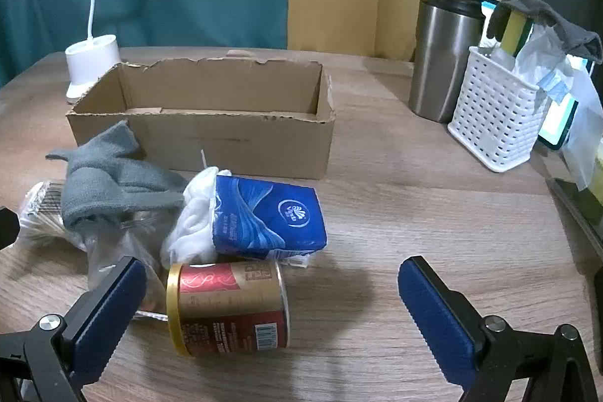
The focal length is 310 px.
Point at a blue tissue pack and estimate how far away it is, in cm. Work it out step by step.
Location: (268, 218)
Edge pixels: (213, 214), (324, 224)
Apparent size = √((324 - 213)² + (224 - 214)²) = 111 px
Actual size ≈ 7.1 cm
Depth = focal length × actual size / apparent size = 310 × 7.1 / 111 = 19.8 cm
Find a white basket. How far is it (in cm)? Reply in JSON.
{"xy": [498, 106], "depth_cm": 26.0}
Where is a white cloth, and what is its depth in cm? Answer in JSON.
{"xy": [194, 221], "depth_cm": 19.8}
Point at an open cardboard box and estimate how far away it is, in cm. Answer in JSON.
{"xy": [206, 121], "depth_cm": 24.0}
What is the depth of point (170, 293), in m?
0.14
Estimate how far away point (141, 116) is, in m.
0.23
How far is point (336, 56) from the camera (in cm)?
53.3
